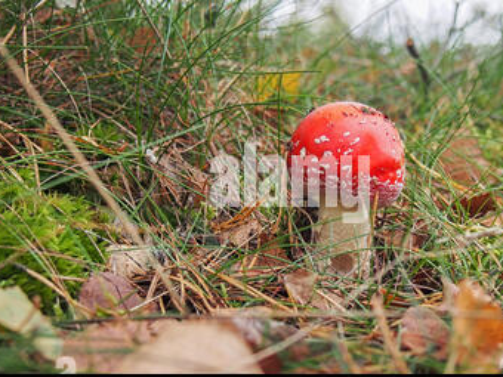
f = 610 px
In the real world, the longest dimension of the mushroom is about 10.0 cm.
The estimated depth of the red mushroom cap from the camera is 34.9 cm.
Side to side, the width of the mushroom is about 6.6 cm.
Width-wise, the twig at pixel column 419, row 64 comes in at 0.6 cm.
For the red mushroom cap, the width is 6.7 cm.
